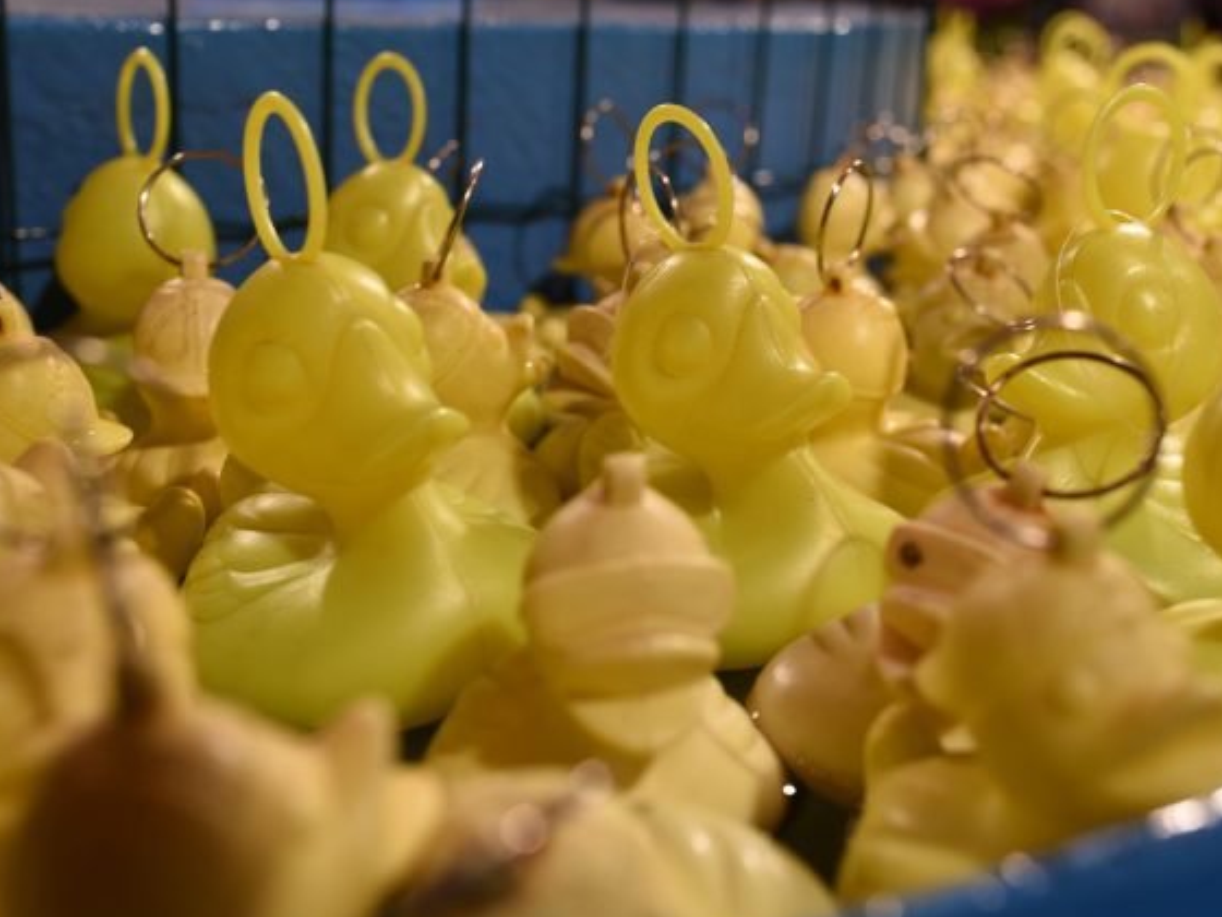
Seen from the camera, the rubber duck keychain at (345, 498) lies at a depth of 42.4 cm.
The metal key ring at (1050, 356) sits 37.3 cm from the camera.
The estimated depth of the surface at (1113, 413) from the camera is 46.5 cm.
